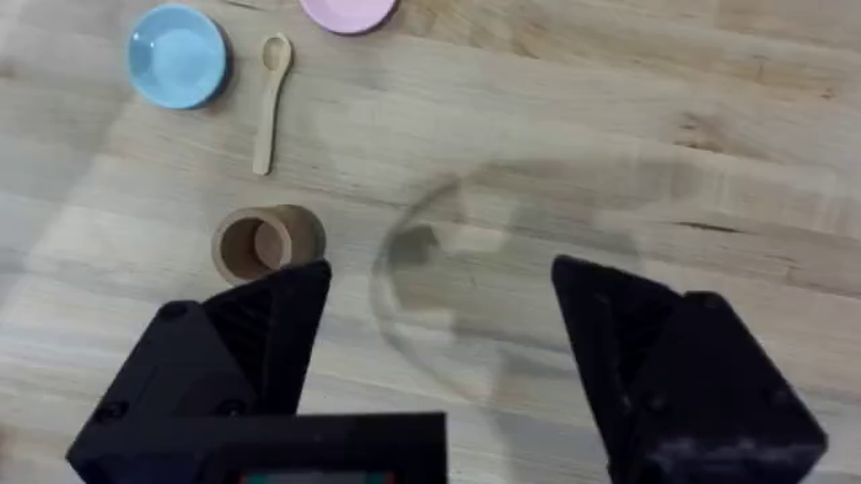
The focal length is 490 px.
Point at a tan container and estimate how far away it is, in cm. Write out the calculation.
Position in the image: (267, 242)
Opposite edges: (213, 255), (319, 221)
Size in the image = sqrt((319 - 213)**2 + (255 - 221)**2) = 111 px
True size ~ 8.3 cm
Distance from the camera = focal length * true size / size in the image = 490 * 8.3 / 111 = 36.6 cm
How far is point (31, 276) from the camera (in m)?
0.411
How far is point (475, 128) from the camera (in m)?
0.385
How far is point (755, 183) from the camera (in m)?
0.381
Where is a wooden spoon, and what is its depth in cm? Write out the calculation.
Position in the image: (269, 100)
Opposite edges: (268, 174), (279, 32)
Size in the image = sqrt((279 - 268)**2 + (174 - 32)**2) = 142 px
True size ~ 11.1 cm
Distance from the camera = focal length * true size / size in the image = 490 * 11.1 / 142 = 38.3 cm
